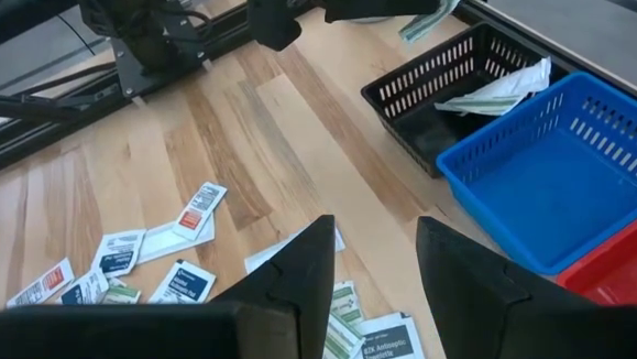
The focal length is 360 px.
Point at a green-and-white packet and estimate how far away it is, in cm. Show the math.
Location: (346, 309)
Edges: (338, 283), (349, 324)
Size in the image = √((349 - 338)² + (324 - 283)²) = 42 px
Real size ≈ 3.3 cm
Depth = focal length × real size / size in the image = 360 × 3.3 / 42 = 28.3 cm
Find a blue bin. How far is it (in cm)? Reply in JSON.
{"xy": [558, 173], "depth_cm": 30.7}
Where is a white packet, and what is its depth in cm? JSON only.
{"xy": [57, 276], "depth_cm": 35.6}
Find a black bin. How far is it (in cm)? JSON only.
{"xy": [482, 55], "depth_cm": 37.9}
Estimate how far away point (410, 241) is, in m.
0.304
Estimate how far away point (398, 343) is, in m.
0.260
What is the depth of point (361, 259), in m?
0.304
